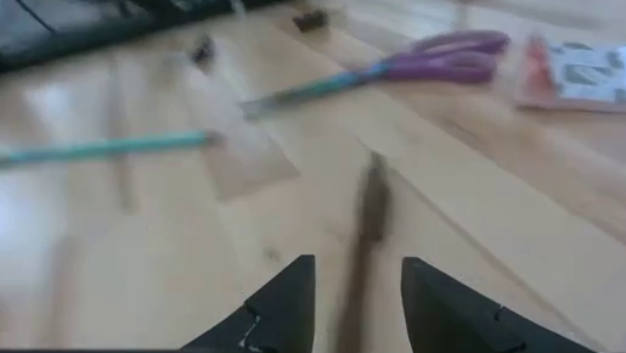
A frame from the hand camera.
The arm sets a ruler down so it separates the teal pen at (x=68, y=152) from the scissors at (x=451, y=56). Which side of the ruler is the scissors at (x=451, y=56) on in the image, left or right?
Answer:
Right
Trimming the picture from its left side, which would disappear sooner: the scissors at (x=451, y=56) or the teal pen at (x=68, y=152)?
Answer:
The teal pen
